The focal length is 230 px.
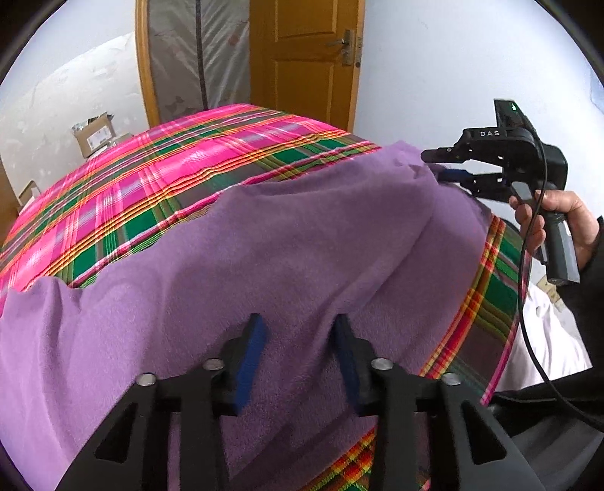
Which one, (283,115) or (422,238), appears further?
(283,115)

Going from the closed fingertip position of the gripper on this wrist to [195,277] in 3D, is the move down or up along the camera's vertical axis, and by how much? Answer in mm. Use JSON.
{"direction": "up", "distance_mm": 24}

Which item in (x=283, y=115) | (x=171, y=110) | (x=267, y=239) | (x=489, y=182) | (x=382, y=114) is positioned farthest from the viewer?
(x=171, y=110)

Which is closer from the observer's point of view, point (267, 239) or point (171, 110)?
point (267, 239)

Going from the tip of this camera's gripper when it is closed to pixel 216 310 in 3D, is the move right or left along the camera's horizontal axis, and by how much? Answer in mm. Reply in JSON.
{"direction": "left", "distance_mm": 46}

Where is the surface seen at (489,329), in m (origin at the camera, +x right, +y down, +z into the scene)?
(0.142, 0.052, 0.126)

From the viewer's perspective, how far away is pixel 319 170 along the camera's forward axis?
243 mm

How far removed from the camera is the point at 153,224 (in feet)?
0.638

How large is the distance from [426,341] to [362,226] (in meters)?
0.097

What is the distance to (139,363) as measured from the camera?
95 mm

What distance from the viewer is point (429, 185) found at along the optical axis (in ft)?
0.722

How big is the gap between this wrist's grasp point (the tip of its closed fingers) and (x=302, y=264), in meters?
0.035

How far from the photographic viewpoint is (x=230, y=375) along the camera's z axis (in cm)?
7.2

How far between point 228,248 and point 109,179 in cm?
32.7

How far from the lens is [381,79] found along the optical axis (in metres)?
0.829

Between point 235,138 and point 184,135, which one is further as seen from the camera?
point 184,135

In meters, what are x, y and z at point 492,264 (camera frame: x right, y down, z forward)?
(0.185, 0.005, 0.169)

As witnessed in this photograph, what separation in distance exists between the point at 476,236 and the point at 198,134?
1.542ft

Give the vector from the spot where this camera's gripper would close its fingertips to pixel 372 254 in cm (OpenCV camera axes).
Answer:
(5.1, -3.8, 2.8)

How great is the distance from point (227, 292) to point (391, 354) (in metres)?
0.100

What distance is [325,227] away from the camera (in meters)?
0.168

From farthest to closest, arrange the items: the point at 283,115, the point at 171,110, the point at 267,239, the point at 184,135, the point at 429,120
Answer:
the point at 171,110 → the point at 429,120 → the point at 283,115 → the point at 184,135 → the point at 267,239

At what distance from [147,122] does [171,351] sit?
1405 millimetres

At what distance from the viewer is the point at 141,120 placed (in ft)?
2.928

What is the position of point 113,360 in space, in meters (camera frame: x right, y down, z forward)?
(-0.108, 0.058, 0.093)

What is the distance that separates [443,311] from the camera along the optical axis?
13.7cm

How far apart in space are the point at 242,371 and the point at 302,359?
4.0 cm
